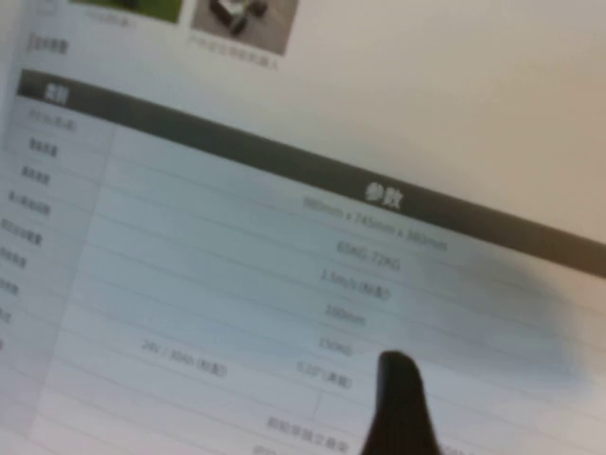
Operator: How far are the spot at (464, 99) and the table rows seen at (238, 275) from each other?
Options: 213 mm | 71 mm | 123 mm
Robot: 71 mm
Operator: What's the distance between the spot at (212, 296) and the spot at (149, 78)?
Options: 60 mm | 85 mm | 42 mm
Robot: 60 mm
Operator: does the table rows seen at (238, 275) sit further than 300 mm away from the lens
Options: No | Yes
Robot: No
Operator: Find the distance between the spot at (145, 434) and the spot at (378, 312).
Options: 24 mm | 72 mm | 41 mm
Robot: 72 mm
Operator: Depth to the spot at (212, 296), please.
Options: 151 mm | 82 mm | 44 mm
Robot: 151 mm
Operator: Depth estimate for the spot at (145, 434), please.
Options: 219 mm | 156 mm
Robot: 156 mm
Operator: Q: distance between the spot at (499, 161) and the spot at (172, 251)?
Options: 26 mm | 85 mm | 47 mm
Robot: 85 mm
